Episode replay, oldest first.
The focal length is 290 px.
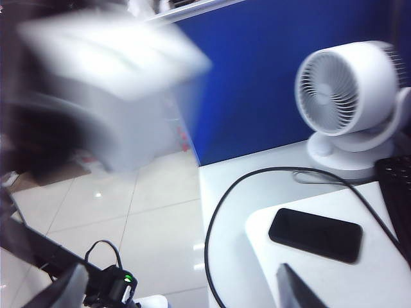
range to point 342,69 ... 53.2cm
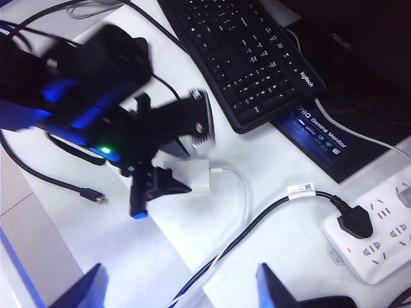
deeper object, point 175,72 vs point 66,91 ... point 175,72
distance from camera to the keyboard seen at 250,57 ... 47.3cm
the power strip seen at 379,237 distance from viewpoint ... 36.3cm
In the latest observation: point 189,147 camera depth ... 46.6cm
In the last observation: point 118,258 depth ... 45.6cm
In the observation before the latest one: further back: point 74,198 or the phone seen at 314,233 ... point 74,198
